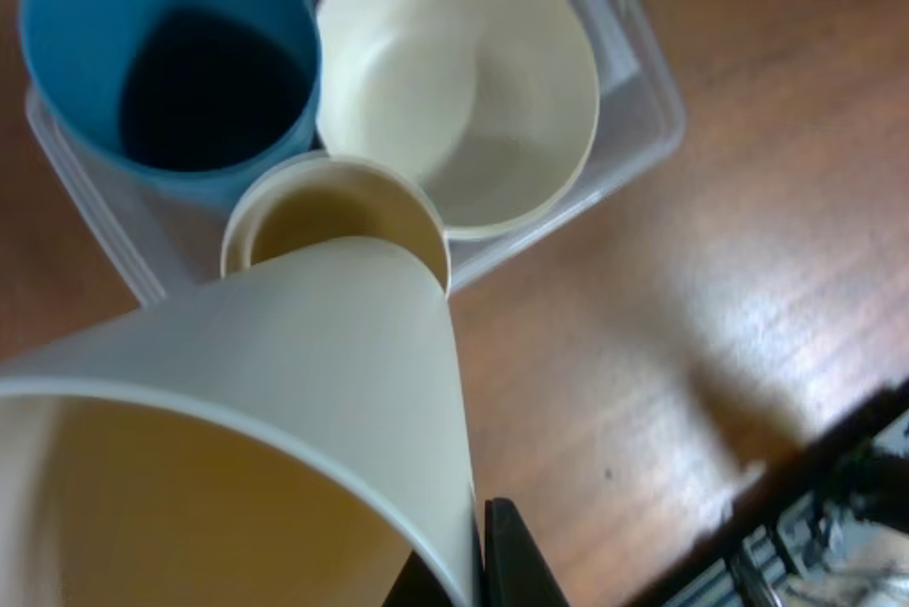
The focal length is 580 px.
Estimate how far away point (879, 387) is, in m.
0.530
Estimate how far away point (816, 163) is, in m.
0.501
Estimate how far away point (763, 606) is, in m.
0.474
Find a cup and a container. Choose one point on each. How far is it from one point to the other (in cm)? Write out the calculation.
Cup: at (326, 197), depth ≈ 24.0 cm
Container: at (160, 233), depth ≈ 37.2 cm
Gap across the image ≈ 14.3 cm
Depth gap = 37.2 - 24.0 = 13.2 cm
Distance = sqrt(gap across the image^2 + depth gap^2) = sqrt(14.3^2 + 13.2^2) = 19.5 cm
